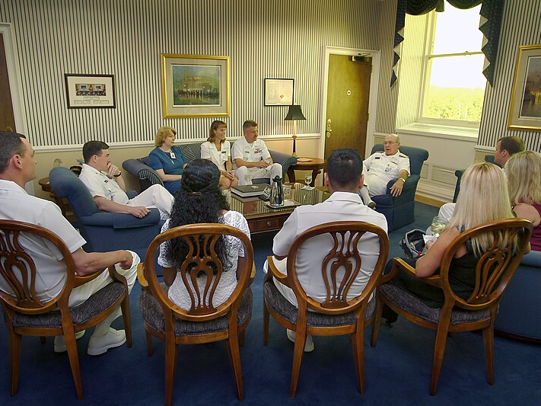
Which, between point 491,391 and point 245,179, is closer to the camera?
point 491,391

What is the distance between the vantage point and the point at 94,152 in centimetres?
318

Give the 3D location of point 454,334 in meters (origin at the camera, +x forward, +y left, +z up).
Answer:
(2.66, -1.17, -0.84)

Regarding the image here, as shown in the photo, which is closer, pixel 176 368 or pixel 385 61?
pixel 176 368

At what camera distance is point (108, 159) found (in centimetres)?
330

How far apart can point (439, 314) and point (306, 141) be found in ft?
15.7

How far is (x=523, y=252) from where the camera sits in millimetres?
1969

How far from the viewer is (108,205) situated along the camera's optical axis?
10.4 ft

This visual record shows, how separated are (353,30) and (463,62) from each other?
1.69 metres

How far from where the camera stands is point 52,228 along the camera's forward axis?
1.82m

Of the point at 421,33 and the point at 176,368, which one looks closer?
the point at 176,368

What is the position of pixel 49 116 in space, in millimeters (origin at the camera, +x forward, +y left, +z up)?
(4595, 2483, 967)

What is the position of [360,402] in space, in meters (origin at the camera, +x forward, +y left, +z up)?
(2.05, -0.44, -0.98)

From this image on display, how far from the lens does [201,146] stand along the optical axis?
16.9ft

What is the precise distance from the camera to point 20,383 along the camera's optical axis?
6.90ft

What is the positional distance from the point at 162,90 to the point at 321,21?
2679mm

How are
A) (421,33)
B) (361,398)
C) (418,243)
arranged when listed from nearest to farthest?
(361,398), (418,243), (421,33)

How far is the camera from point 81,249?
76.8 inches

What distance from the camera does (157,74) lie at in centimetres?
512

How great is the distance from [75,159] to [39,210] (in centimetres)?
332

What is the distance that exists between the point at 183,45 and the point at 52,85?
1631 mm

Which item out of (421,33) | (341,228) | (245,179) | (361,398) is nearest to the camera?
(341,228)

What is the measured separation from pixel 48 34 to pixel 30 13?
25cm
